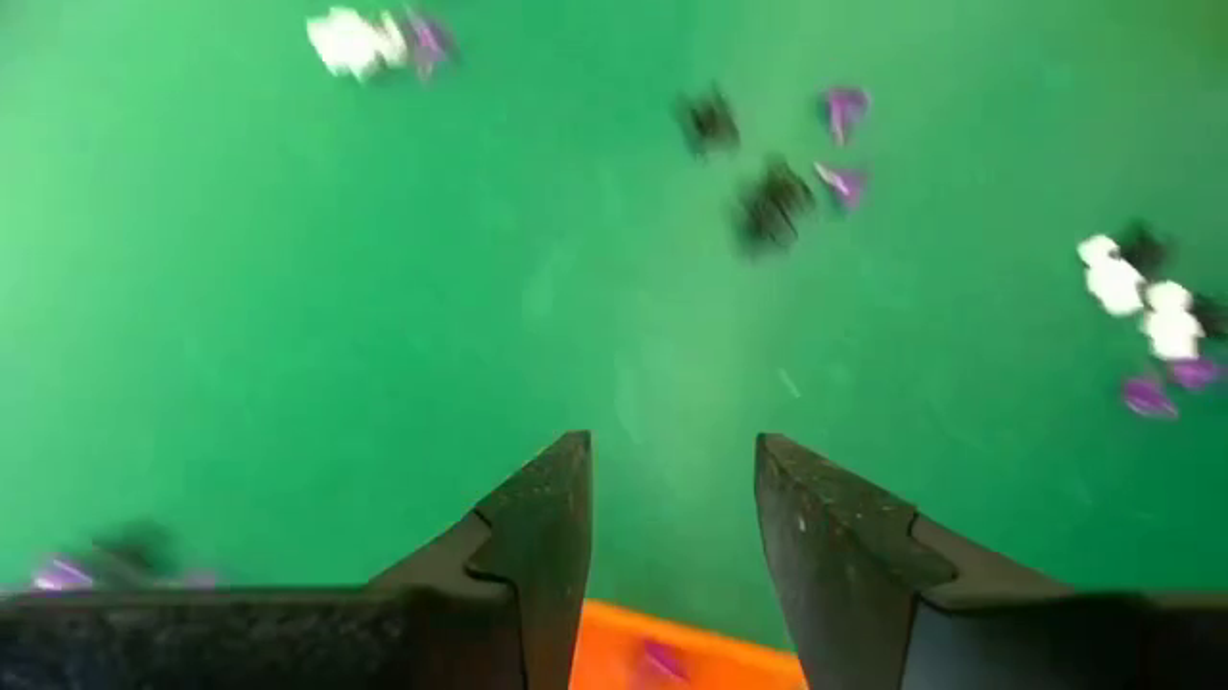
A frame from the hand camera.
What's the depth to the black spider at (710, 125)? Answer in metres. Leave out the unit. 0.287
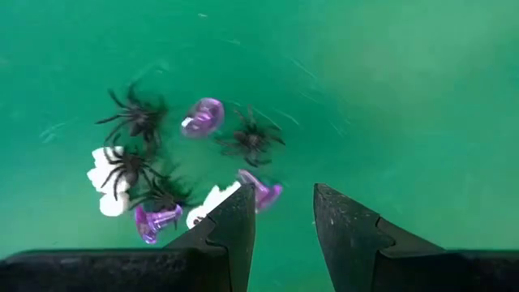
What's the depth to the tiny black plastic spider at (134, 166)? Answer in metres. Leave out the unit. 0.130
